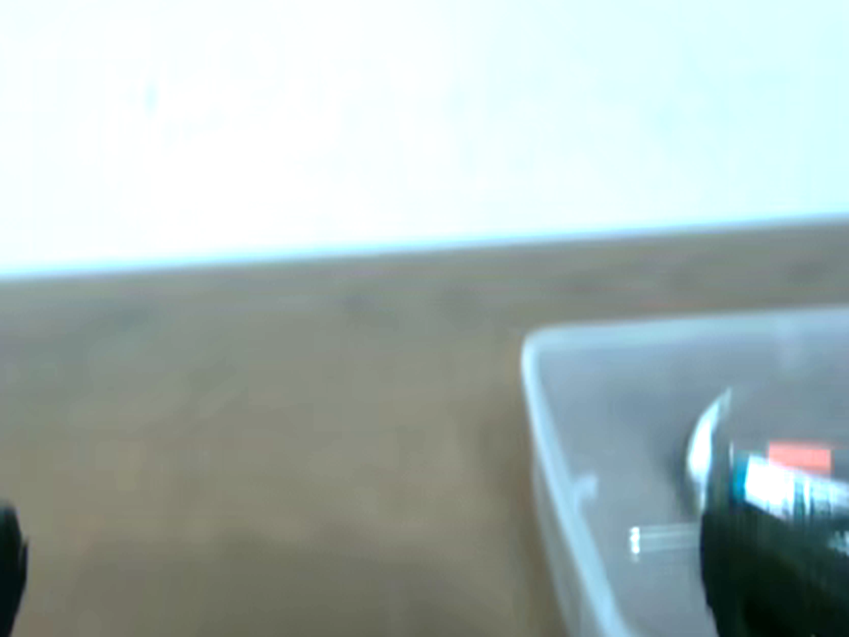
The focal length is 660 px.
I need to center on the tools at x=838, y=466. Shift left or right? Right.
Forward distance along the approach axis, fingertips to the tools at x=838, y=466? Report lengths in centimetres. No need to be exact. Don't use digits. Twenty-one centimetres.
